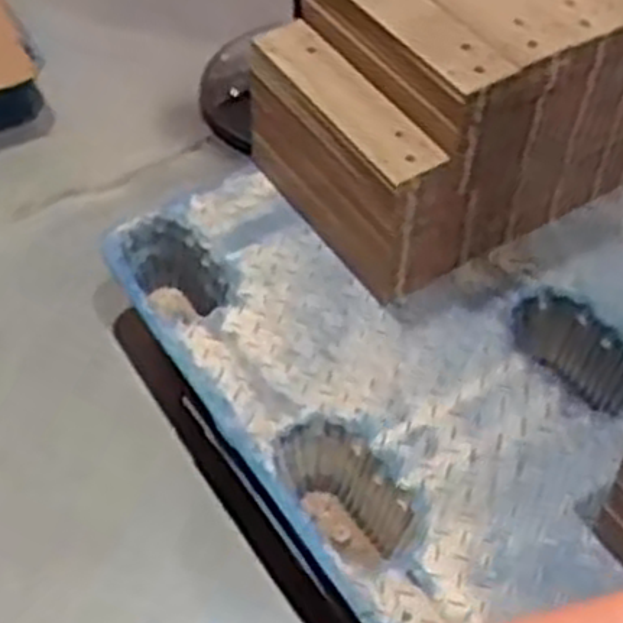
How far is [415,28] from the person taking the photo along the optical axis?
4.421 ft

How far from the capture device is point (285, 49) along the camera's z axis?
4.895 ft

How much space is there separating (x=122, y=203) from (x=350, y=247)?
2.239ft

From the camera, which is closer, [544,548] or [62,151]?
[544,548]

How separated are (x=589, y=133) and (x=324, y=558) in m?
0.736

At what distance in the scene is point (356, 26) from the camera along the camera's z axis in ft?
4.661

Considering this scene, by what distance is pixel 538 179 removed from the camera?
1.598 m

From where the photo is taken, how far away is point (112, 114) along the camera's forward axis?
2005mm

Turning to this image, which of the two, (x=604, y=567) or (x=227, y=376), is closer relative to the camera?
(x=604, y=567)

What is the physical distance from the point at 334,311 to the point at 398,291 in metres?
0.100

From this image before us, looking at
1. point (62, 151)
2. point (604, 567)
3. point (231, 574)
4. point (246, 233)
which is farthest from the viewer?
point (62, 151)

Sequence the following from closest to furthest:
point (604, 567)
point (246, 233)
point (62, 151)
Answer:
point (604, 567), point (246, 233), point (62, 151)

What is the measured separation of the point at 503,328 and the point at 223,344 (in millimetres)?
409

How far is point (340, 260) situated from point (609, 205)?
0.461 meters

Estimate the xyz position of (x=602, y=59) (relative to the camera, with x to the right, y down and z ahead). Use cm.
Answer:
(38.9, -33.8, 142.0)

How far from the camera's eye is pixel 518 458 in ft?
4.597

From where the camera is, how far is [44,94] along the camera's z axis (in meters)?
1.994

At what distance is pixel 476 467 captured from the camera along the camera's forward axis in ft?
4.572

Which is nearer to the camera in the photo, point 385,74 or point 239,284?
point 385,74

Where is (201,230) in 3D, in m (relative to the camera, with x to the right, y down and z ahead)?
(-0.175, -0.129, 1.656)

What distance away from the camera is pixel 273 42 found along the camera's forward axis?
1496mm

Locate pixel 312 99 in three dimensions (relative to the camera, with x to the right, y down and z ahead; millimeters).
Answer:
(2, -293, 1441)

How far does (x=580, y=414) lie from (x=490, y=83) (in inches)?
18.23
